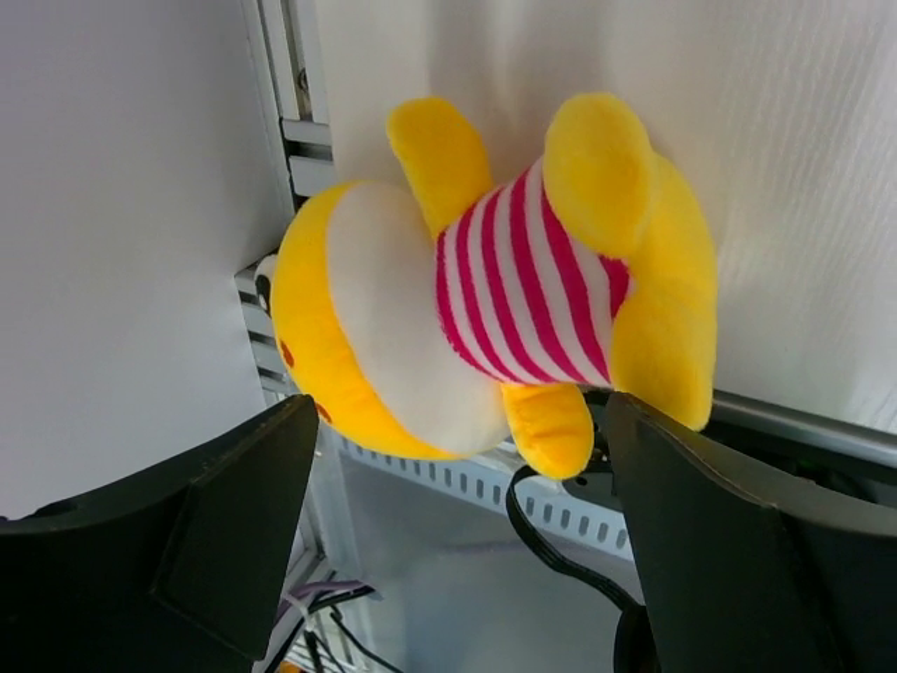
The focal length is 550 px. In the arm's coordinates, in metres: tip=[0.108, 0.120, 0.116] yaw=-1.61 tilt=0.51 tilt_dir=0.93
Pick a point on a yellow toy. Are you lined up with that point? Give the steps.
Yellow toy: at (446, 314)
Where the gripper would land: (508, 337)
Offset right in the picture ≈ -0.024 m
Offset up in the picture ≈ 0.001 m
Picture right, in the arm's axes = (cos(yaw), sin(yaw)) = (cos(-1.61), sin(-1.61)) = (-0.039, -0.999)
Picture up, in the arm's axes = (-sin(yaw), cos(yaw)) = (0.999, -0.039)
Move = offset right × picture right + offset up × picture up = -0.024 × (-0.039, -0.999) + 0.001 × (0.999, -0.039) = (0.002, 0.024) m
Goal = tip + move = (0.108, 0.120) + (0.002, 0.024) = (0.110, 0.144) m
Length of the move = √(0.002² + 0.024²) = 0.024 m
Lined up (within 0.02 m)? 0.024 ≥ 0.02, so no
